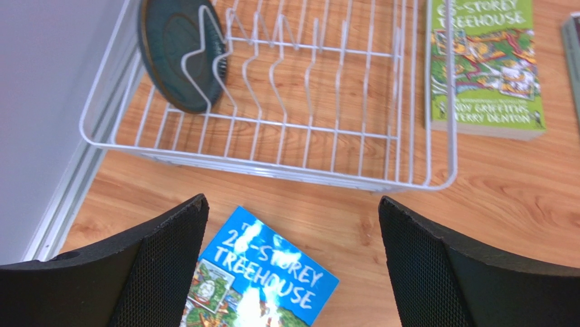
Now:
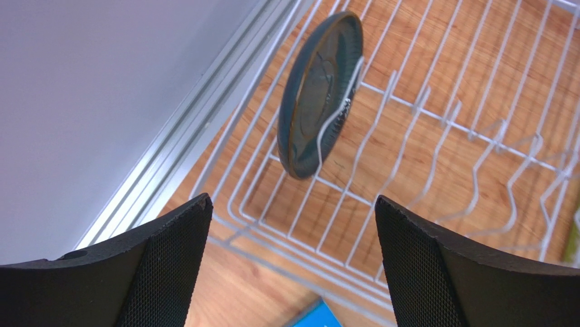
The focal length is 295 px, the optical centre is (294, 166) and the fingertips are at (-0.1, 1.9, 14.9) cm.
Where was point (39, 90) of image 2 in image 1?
out of view
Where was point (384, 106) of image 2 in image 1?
[255, 53]
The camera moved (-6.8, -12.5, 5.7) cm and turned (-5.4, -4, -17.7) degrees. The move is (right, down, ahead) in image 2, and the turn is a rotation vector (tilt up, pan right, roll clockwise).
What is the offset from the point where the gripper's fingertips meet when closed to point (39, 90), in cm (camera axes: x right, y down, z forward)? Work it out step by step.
In image 1: out of view, so can't triangulate
Depth by eye ≈ 19.3 cm
Right of the camera ≈ -16.9 cm
Down from the camera ≈ -5.0 cm
Offset = (right, down, depth) - fingertips = (-16.9, -5.0, 19.3) - (-0.1, 1.9, 14.9) = (-16.8, -6.9, 4.4) cm
Between the fingers? no
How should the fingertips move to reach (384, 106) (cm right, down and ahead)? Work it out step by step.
In image 1: (255, 53)
Lens distortion: small
Corrected for the turn = (255, 53) rotated by (5.4, 4, 17.7) degrees = (316, 17)
Disparity in y = 17 - 106 = -89 px
Pixels from centre = 17 - 166 = -149 px
Depth = (focal length · move down - pixels from centre · move ahead) / disparity = (295 · (-12.5) - (-149) · 5.7) / (-89) = (-3687.5 - (-849.3)) / (-89) = -2838.2 / (-89) = 31.9 cm
Right of the camera = (x - centre x) · depth / focal length = (384 - 294) · 31.9 / 295 = 9.7 cm
Down from the camera = (y - centre y) · depth / focal length = (106 - 166) · 31.9 / 295 = -6.5 cm
Offset = (right, down, depth) - fingertips = (9.7, -6.5, 31.9) - (-0.1, 1.9, 14.9) = (9.8, -8.4, 17.0) cm
Between the fingers? no
